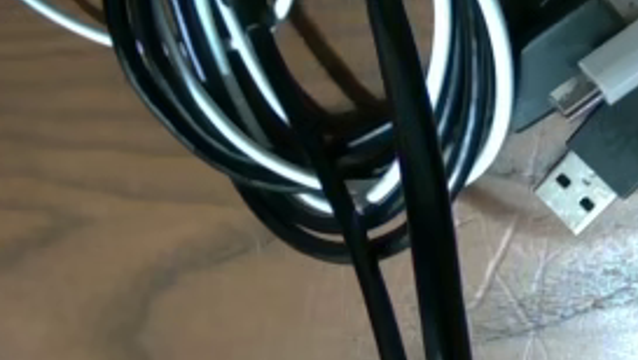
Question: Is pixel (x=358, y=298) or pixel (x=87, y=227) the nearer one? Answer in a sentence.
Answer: I'd say pixel (x=358, y=298).

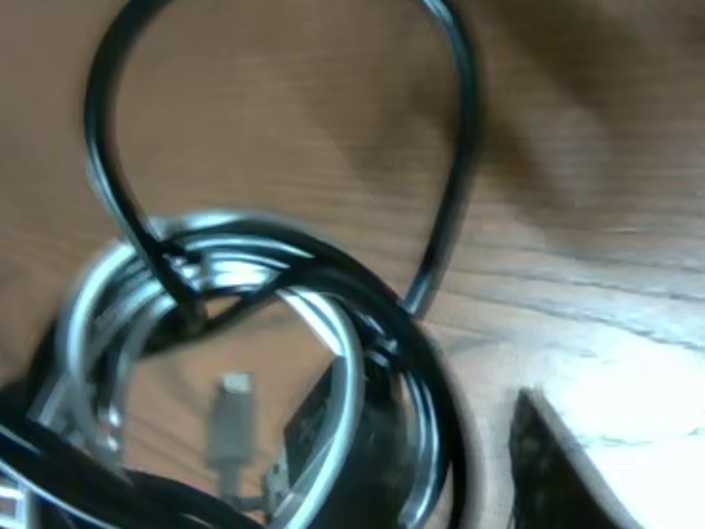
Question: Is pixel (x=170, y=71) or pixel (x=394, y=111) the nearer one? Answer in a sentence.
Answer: I'd say pixel (x=394, y=111).

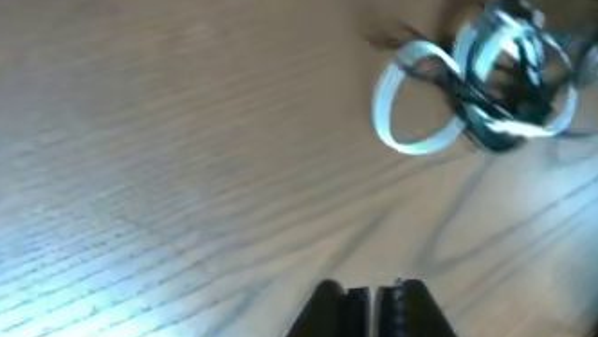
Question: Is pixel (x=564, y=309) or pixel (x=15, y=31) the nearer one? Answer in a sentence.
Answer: I'd say pixel (x=15, y=31).

